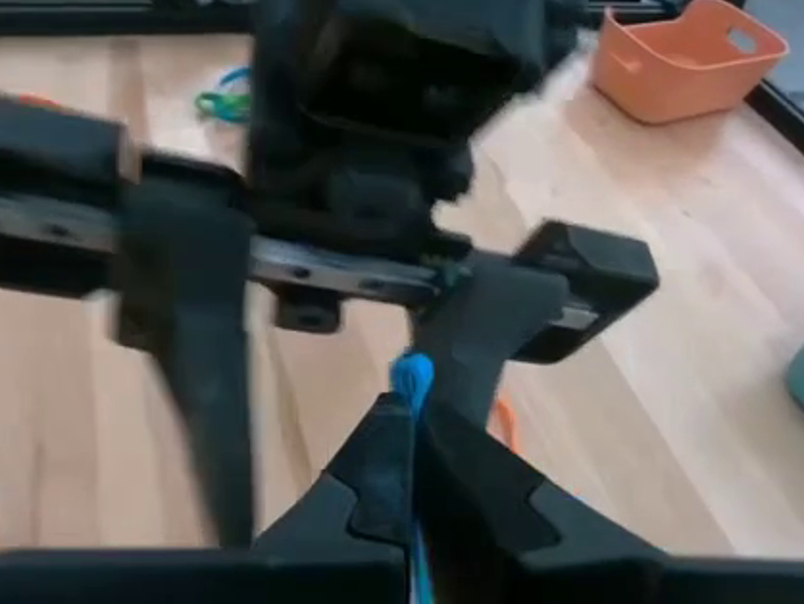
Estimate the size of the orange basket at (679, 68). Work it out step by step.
True size ≈ 16.6 cm
Opposite edges: (590, 73), (786, 44)
Size in pixels = √((786 - 590)² + (73 - 44)²) = 198 px
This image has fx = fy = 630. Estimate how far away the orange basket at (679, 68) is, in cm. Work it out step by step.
Distance = focal length × true size / size in pixels = 630 × 16.6 / 198 = 52.8 cm
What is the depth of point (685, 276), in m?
0.416
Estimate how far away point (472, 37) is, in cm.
12.4
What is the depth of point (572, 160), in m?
0.479
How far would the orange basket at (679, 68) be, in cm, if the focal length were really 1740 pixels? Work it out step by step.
Distance = focal length × true size / size in pixels = 1740 × 16.6 / 198 = 145.9 cm
